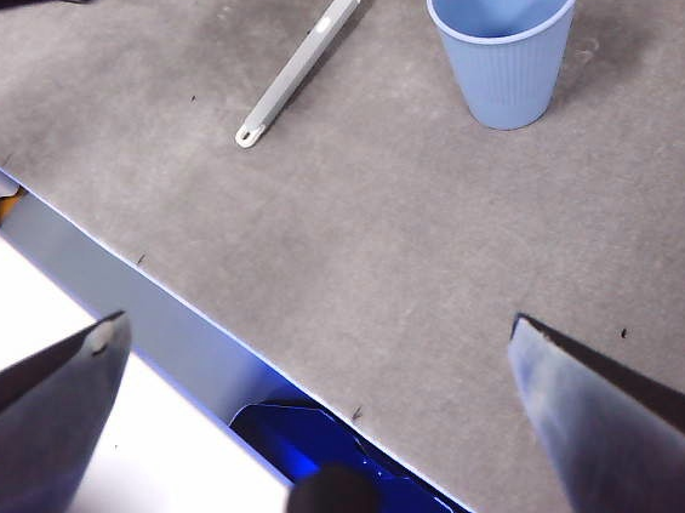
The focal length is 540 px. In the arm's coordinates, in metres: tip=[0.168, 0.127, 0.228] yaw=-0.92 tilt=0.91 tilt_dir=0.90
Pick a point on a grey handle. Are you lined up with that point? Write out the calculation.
Grey handle: at (336, 15)
Going straight down, the gripper lands at: (429, 441)
Gap right in the picture ≈ -0.047 m
Gap up in the picture ≈ 0.330 m
Picture right, in the arm's axes = (cos(yaw), sin(yaw)) = (cos(-0.92), sin(-0.92)) = (0.606, -0.796)
Picture up, in the arm's axes = (-sin(yaw), cos(yaw)) = (0.796, 0.606)
Move = gap right * picture right + gap up * picture up = -0.047 * (0.606, -0.796) + 0.330 * (0.796, 0.606) = (0.234, 0.237) m
Goal = tip + move = (0.168, 0.127) + (0.234, 0.237) = (0.402, 0.364) m
Length of the move = sqrt(0.234^2 + 0.237^2) = 0.333 m
Lined up (within 0.02 m)? 0.333 >= 0.02, so no
